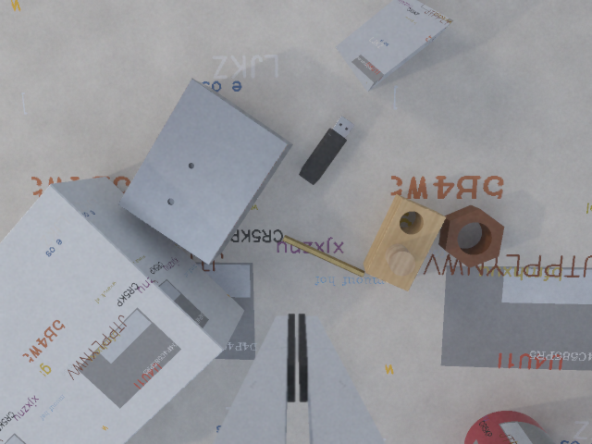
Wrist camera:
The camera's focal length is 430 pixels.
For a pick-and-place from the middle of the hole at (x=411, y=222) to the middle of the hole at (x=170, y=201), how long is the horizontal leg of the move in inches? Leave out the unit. 6.7
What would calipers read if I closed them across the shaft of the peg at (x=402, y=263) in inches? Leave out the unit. 0.7
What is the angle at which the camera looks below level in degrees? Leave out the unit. 79
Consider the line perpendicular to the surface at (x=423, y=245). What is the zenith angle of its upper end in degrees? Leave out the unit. 0
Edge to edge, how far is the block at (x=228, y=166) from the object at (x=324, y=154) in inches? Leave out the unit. 0.6
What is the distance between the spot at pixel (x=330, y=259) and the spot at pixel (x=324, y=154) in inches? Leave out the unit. 3.2
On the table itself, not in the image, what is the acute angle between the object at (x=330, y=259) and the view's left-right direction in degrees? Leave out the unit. 24
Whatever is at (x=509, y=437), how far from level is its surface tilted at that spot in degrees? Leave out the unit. 88
